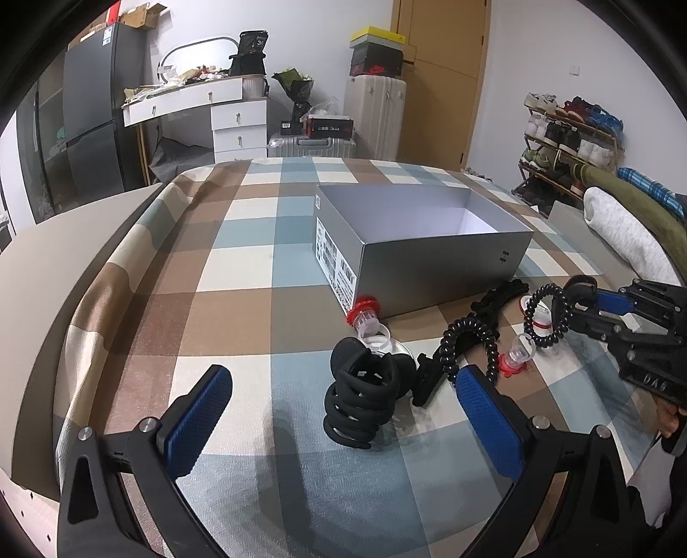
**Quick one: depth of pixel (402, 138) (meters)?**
1.893 meters.

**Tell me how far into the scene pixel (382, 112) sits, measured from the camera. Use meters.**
1.311 meters.

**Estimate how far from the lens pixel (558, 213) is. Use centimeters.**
40.6 centimeters.

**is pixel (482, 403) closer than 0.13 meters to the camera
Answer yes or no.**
Yes.

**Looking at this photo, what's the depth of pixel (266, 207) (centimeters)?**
31.3 centimeters.

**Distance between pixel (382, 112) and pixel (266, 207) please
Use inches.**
56.6 inches.

